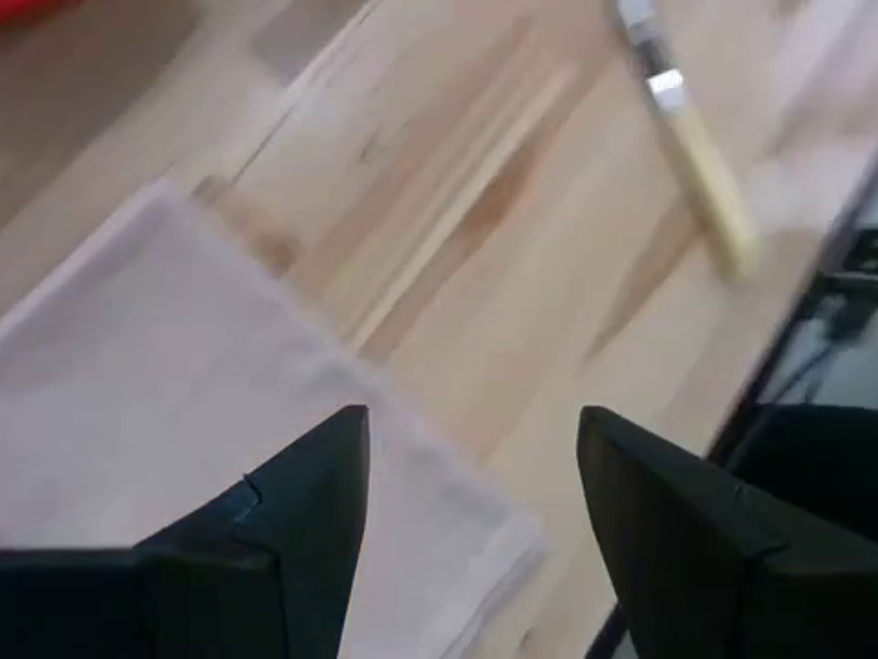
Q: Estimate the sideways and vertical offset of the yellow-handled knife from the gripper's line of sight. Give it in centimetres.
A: Shift it 14.1 centimeters right and 3.2 centimeters up.
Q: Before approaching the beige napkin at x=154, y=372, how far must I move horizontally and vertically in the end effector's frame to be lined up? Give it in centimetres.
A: It's 10.6 centimeters left and 2.7 centimeters down in the gripper's frame.
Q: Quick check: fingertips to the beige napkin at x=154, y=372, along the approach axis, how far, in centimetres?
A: 9.3 centimeters forward.
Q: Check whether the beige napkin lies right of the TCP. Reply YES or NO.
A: NO.
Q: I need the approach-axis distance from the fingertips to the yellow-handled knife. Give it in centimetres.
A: About 24.2 centimeters.
